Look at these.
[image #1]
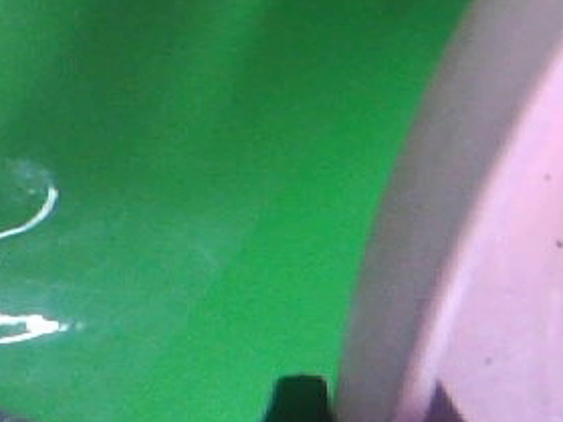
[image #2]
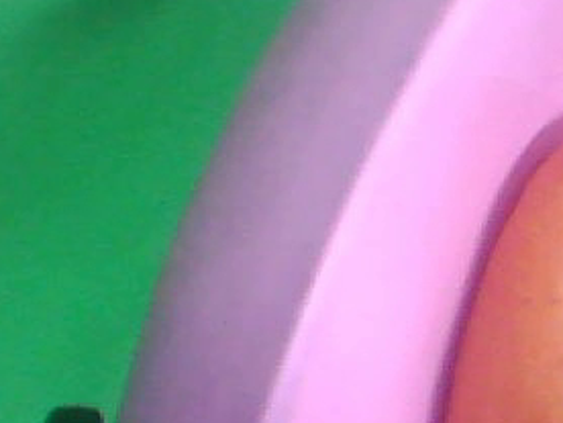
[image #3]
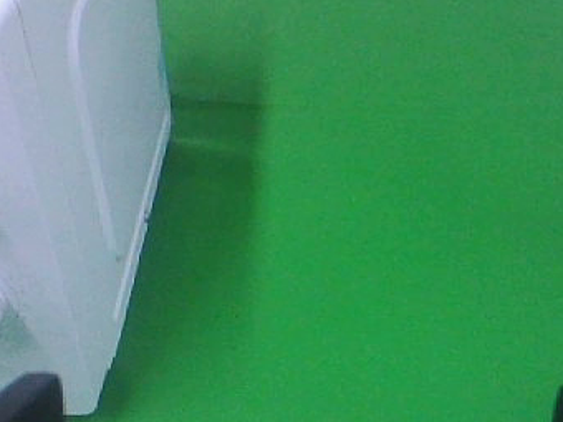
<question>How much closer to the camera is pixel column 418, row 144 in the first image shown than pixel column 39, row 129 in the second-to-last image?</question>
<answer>0.156 meters</answer>
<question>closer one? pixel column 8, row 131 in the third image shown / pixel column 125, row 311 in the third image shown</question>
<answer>Pixel column 8, row 131 in the third image shown</answer>
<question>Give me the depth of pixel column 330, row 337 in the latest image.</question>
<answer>0.509 meters</answer>
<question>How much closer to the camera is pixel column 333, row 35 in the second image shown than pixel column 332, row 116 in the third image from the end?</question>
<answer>0.109 meters</answer>
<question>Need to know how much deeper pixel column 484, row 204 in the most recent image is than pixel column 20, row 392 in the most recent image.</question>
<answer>0.497 meters</answer>
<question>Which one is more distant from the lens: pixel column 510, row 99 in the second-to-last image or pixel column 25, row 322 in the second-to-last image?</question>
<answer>Pixel column 25, row 322 in the second-to-last image</answer>
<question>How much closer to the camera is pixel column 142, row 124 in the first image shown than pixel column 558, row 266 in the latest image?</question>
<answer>0.361 meters</answer>
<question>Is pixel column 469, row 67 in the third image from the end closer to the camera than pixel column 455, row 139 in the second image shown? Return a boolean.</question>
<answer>True</answer>
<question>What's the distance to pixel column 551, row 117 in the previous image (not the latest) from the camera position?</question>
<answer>0.184 meters</answer>
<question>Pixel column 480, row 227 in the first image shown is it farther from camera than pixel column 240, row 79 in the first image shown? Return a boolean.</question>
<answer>False</answer>
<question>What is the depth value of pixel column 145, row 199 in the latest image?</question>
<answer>0.561 meters</answer>
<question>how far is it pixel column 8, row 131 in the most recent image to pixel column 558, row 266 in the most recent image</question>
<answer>0.374 meters</answer>
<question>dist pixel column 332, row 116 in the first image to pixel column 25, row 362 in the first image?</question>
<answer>0.078 meters</answer>
